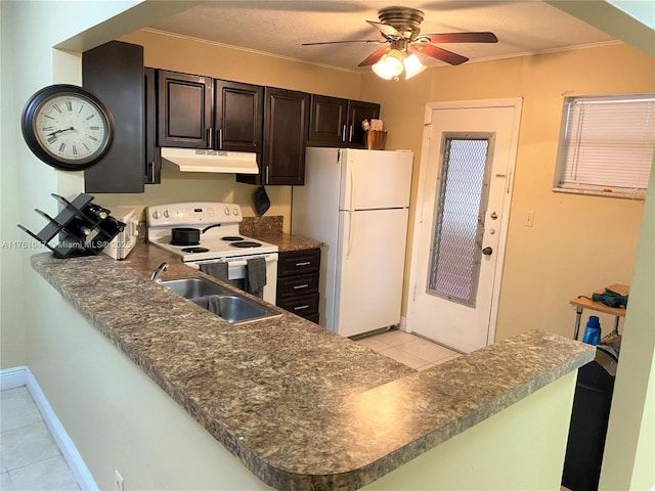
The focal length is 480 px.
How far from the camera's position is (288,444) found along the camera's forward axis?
2.96 ft

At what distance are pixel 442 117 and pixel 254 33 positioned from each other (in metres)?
1.74

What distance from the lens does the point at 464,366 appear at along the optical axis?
1.32 metres

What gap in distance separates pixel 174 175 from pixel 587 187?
10.0 feet

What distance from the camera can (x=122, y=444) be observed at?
68.7 inches

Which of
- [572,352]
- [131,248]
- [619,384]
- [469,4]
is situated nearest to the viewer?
[572,352]

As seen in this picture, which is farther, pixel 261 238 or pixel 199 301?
pixel 261 238

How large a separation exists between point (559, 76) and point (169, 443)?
3449mm

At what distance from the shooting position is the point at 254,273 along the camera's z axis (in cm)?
361

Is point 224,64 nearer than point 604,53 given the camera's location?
No

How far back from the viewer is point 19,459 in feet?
8.21

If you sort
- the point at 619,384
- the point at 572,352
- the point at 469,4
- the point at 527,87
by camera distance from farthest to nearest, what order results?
the point at 527,87 → the point at 469,4 → the point at 619,384 → the point at 572,352

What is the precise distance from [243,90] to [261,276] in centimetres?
144

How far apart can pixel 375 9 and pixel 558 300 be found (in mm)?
2404

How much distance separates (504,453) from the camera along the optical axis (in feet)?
4.42

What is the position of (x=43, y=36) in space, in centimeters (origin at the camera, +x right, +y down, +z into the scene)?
(-135, -99, 230)

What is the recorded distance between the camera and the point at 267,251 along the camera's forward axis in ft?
12.2

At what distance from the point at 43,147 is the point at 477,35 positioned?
2.16 meters

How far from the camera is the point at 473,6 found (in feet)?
8.63

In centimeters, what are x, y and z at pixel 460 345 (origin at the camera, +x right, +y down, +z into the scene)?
(117, 88, 427)

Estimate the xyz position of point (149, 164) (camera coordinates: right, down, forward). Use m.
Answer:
(-1.23, -0.56, 3.34)

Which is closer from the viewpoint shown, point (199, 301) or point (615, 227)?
point (199, 301)

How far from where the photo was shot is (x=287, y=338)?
5.54ft
